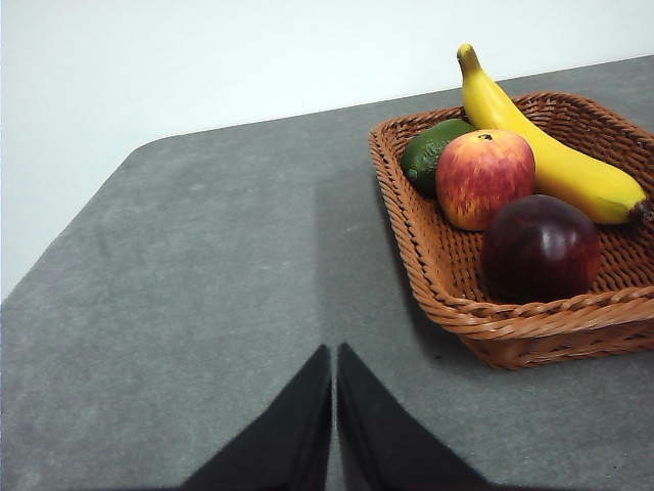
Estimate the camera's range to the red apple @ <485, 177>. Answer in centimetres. 31.4
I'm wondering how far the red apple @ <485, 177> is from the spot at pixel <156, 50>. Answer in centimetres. 53.3
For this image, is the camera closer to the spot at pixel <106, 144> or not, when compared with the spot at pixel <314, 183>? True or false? False.
